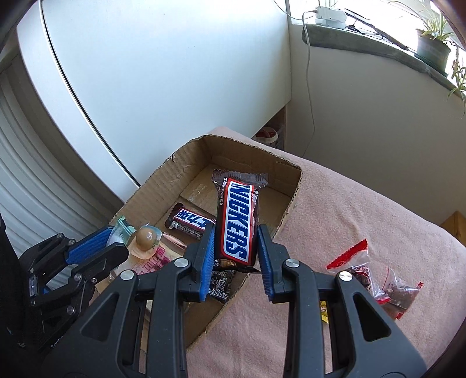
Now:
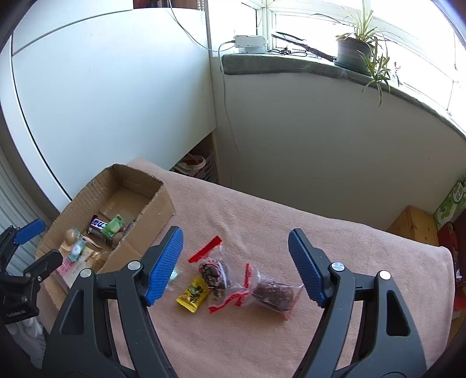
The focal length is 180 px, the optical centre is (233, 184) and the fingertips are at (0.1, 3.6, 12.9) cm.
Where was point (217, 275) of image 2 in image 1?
[368, 284]
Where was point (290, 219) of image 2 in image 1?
[404, 219]
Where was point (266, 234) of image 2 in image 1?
[389, 234]
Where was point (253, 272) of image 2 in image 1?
[389, 276]
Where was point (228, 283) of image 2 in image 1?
[374, 291]
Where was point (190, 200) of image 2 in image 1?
[312, 189]
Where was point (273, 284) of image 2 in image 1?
[405, 287]
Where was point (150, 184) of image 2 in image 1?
[274, 168]
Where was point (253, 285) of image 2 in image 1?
[391, 290]
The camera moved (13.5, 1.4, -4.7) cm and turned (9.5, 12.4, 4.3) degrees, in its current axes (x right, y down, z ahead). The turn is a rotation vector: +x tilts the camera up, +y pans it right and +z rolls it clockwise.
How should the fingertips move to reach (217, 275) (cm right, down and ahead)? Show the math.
Same point in image 1: (368, 284)
Lens distortion: too large to triangulate
Depth by eye ≈ 17.9 cm
Right of the camera ≈ -1.7 cm
Down from the camera ≈ 10.1 cm
From the fingertips = (right, down, depth) − fingertips = (-1.7, 10.1, 17.9) − (0.1, 3.6, 12.9) = (-1.8, 6.5, 5.0) cm
Between the fingers? no
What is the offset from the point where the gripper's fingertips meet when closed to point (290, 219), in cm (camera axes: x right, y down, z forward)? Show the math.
Same point in image 1: (404, 219)
Lens distortion: too large to triangulate
Depth by eye ≈ 26.4 cm
Right of the camera ≈ 8.7 cm
Down from the camera ≈ 5.5 cm
From the fingertips = (right, down, depth) − fingertips = (8.7, 5.5, 26.4) − (0.1, 3.6, 12.9) = (8.6, 1.9, 13.5) cm
Between the fingers? no
